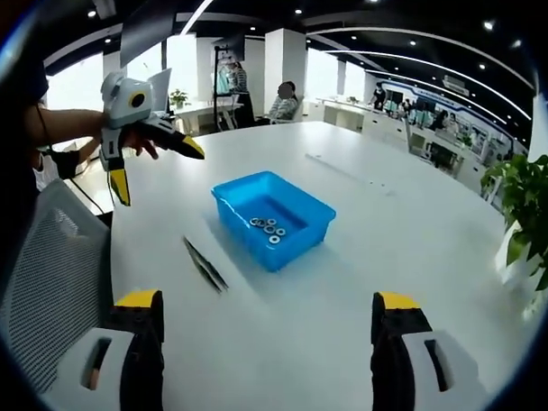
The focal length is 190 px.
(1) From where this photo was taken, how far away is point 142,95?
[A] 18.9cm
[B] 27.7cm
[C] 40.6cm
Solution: A
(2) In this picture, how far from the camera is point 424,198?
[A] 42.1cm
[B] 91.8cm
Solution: A
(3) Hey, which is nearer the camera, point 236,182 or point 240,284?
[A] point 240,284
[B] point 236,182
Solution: A
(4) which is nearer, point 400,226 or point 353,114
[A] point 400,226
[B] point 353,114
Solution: A
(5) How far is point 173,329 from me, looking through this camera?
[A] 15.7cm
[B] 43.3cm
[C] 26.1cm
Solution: A
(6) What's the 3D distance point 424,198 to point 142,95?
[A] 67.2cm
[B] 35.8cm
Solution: A
